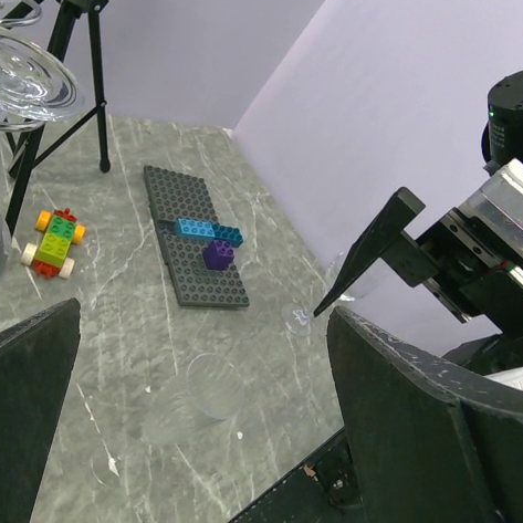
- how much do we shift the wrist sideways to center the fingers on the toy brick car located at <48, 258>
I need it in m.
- The side offset from the fingertips to the toy brick car located at <48, 258> works out to 0.208 meters to the left.
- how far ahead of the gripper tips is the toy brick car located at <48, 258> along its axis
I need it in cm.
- Projected onto the approach axis, the distance from the fingertips to the toy brick car located at <48, 258> comes to 25.5 centimeters.
